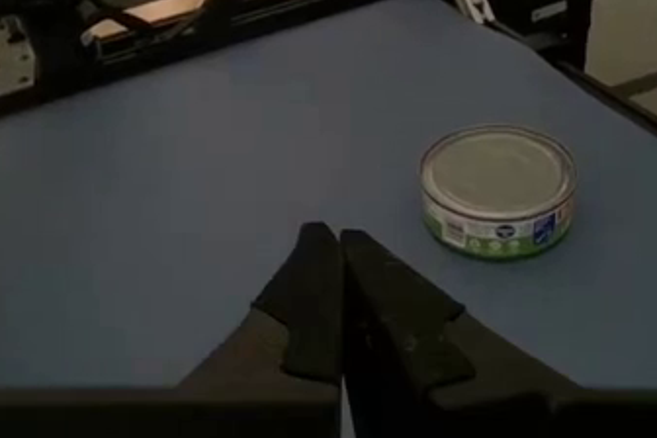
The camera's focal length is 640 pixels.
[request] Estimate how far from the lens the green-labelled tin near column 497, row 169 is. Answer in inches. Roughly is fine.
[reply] around 14 inches
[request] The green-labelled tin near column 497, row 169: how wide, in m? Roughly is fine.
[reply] around 0.08 meters
